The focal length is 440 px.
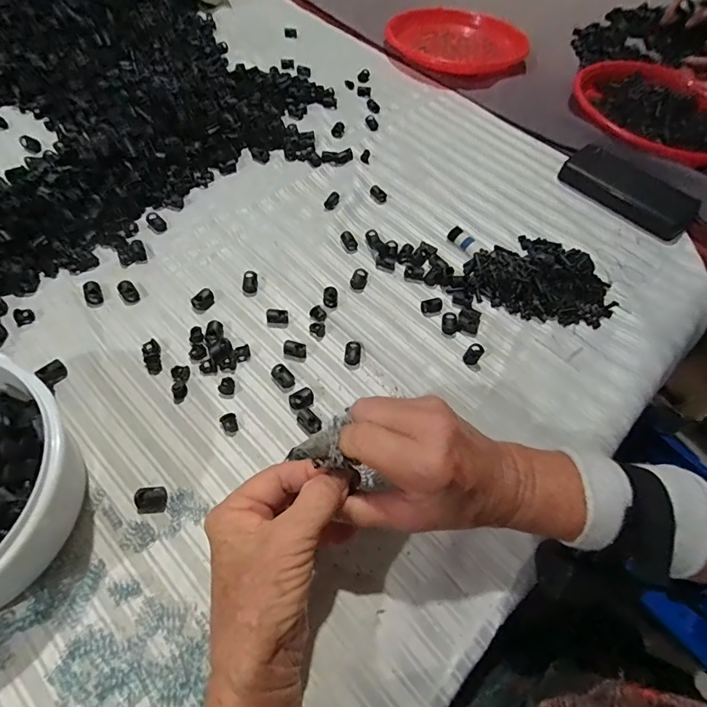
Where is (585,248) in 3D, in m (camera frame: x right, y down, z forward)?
(0.252, -0.114, 0.476)

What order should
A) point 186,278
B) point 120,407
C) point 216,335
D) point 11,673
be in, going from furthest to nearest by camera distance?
point 186,278
point 216,335
point 120,407
point 11,673

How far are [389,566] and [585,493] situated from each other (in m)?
0.14

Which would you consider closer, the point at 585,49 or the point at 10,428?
the point at 10,428

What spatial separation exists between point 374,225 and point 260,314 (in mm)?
168

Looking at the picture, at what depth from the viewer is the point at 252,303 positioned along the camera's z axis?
0.41 meters

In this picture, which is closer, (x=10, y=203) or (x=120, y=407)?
(x=120, y=407)

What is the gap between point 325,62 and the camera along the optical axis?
2.124 feet

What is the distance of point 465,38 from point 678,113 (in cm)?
32.5

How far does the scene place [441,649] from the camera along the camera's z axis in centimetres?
27.8

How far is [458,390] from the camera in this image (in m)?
0.38

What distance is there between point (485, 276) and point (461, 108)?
32.7 cm

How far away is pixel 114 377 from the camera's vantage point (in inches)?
13.95

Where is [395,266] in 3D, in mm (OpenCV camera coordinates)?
(43, -89, 448)

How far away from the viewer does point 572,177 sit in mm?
531

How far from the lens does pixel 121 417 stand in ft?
1.11

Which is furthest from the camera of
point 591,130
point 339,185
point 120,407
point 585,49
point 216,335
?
point 585,49

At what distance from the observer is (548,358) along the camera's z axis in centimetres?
40.2

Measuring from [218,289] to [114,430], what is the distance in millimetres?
154

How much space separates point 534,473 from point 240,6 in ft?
2.70

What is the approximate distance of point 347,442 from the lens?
0.788 feet

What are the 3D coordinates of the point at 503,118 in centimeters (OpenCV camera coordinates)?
(20.8, -32.5, 60.6)
